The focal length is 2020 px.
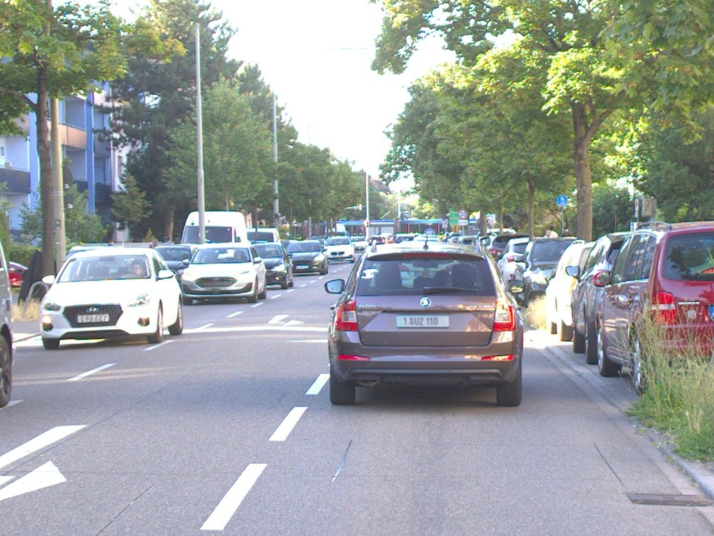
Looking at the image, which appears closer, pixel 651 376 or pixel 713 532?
pixel 713 532

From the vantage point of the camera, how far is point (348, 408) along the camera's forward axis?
1775 cm

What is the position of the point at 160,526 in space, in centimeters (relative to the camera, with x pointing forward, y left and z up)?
(1066, 103, -135)

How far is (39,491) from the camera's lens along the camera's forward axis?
39.6 ft

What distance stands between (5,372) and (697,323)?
6.27 m

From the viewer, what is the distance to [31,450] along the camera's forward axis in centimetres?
1443

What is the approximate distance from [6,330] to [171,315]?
1255 cm

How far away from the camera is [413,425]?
16.5 metres

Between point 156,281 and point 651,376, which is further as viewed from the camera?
point 156,281

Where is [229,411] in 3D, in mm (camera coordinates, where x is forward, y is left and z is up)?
(17608, 1105, -1235)

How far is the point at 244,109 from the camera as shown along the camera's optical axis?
7822 centimetres

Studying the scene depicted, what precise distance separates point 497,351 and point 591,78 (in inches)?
611

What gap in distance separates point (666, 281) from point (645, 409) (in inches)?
74.6

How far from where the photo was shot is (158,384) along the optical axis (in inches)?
822

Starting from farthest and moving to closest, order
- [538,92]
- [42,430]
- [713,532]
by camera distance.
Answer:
[538,92]
[42,430]
[713,532]

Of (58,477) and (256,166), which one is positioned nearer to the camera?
(58,477)

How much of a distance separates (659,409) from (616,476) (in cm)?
385

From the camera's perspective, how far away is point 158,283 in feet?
102

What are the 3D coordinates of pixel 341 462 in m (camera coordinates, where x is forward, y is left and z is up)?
(13.79, 0.11, -1.31)

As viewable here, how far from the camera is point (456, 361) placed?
1678 centimetres

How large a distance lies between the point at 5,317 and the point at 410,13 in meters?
17.1

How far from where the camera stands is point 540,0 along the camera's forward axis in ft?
106

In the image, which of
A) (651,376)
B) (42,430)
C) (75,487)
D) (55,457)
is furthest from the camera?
(651,376)
